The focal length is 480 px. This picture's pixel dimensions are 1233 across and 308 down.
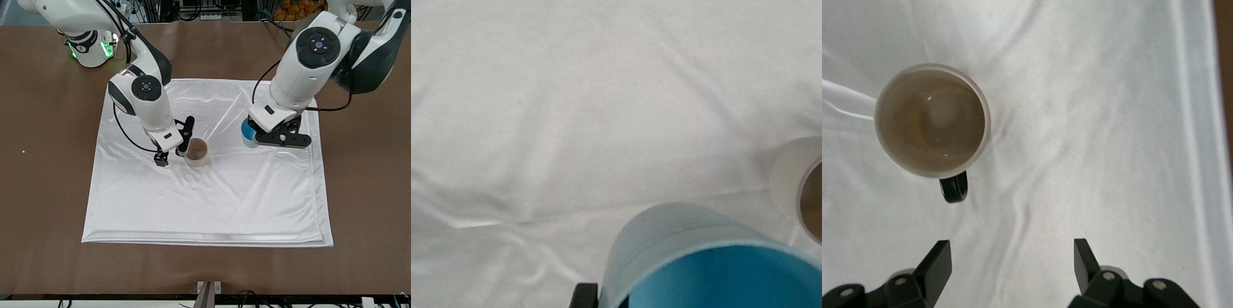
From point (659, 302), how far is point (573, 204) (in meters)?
0.285

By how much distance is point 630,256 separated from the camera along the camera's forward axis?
15.4 cm

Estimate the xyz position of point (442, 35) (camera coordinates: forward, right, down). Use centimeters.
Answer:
(45.6, -16.6, -11.4)

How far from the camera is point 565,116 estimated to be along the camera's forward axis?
471mm

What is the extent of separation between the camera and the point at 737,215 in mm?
491

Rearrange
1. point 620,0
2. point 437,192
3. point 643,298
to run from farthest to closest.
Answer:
point 437,192, point 620,0, point 643,298

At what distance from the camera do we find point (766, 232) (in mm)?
495

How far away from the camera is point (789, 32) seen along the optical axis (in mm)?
459

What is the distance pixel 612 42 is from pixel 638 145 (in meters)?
0.104

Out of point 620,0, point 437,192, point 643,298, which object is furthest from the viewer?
point 437,192

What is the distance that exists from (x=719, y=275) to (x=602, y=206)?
28.5 cm

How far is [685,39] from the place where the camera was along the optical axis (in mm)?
460

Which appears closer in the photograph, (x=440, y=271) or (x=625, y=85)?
(x=625, y=85)

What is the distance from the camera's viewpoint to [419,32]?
455 mm

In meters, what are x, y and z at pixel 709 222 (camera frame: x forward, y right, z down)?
(0.169, 0.033, 0.024)

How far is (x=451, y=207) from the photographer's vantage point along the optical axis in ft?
1.592

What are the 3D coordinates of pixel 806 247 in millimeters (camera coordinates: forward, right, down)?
(499, 202, 99)

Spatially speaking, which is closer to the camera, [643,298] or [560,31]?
[643,298]

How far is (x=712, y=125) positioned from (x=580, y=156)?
135 millimetres

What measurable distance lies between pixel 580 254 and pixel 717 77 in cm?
22.7

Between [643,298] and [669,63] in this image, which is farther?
[669,63]

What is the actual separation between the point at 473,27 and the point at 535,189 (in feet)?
0.553

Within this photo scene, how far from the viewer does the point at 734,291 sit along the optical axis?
20.3 centimetres
